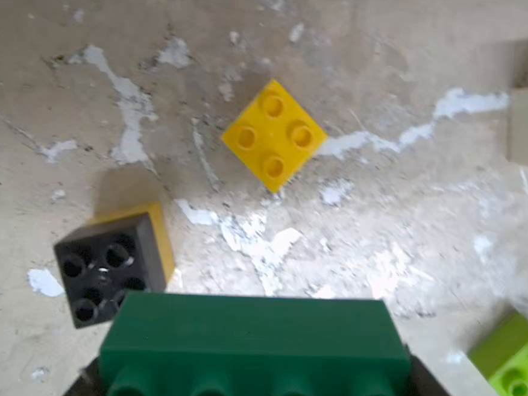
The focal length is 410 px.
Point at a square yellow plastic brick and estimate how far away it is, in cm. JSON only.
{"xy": [273, 135], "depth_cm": 16.4}
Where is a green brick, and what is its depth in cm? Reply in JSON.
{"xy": [254, 387], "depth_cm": 8.0}
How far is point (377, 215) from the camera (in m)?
0.189
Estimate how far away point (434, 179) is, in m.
0.187
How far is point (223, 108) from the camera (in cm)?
18.3
